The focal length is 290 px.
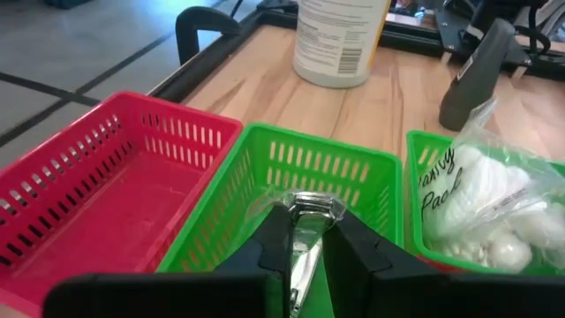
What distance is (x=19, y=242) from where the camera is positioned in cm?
17.8

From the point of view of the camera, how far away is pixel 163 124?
238 mm

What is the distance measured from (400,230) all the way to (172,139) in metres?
0.19

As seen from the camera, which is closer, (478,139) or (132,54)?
(478,139)

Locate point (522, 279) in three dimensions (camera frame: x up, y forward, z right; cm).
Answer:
(-1.4, 3.5, 2.9)

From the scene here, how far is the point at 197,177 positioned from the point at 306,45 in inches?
8.39

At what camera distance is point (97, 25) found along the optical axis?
2544 millimetres

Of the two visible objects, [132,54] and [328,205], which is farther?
[132,54]

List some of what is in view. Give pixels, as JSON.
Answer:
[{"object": "clear packet", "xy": [307, 231]}]

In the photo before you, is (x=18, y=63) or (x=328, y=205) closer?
(x=328, y=205)

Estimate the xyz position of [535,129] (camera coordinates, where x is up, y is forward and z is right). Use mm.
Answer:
(39, 338, 301)

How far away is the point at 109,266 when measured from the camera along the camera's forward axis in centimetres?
18.8

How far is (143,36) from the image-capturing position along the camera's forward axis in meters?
2.44

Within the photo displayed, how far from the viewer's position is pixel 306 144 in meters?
0.21

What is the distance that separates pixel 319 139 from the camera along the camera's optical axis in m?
0.21

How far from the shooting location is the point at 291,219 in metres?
0.09

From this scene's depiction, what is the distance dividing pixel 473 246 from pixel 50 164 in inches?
10.56

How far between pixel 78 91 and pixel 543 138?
2228 mm
